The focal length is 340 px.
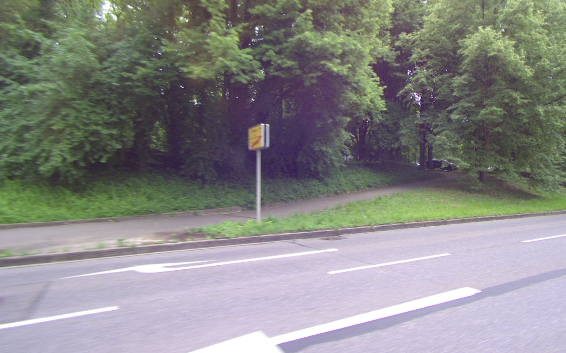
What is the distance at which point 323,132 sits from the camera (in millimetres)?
13959

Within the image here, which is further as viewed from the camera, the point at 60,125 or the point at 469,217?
the point at 469,217

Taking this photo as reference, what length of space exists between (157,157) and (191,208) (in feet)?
15.5

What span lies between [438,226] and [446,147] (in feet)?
30.9

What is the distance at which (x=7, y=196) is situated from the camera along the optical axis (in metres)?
10.1

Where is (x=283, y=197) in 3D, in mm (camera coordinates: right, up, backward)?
(34, -916, -15444)

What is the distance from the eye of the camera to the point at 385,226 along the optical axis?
9983mm

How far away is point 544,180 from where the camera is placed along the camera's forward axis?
58.3 feet

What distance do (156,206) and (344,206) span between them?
6.59m

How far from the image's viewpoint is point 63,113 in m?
10.4

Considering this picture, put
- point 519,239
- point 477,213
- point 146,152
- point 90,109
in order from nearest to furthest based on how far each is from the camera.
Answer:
1. point 519,239
2. point 90,109
3. point 477,213
4. point 146,152

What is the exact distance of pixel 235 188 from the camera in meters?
14.6

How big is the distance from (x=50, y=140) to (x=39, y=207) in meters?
2.02

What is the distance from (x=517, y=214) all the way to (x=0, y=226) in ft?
55.0

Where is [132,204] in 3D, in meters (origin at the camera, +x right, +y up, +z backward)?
(-4.69, -0.85, -10.85)

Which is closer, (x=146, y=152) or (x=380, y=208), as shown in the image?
(x=380, y=208)

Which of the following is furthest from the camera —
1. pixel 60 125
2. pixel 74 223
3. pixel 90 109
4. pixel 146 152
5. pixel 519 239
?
pixel 146 152

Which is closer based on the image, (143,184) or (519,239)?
(519,239)

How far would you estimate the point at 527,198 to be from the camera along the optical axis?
1690 cm

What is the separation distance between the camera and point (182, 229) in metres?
8.79

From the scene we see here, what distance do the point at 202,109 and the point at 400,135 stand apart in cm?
1217

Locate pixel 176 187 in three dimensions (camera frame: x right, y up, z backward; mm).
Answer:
(-4094, -401, -13307)

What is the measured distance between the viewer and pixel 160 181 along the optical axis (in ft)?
44.5
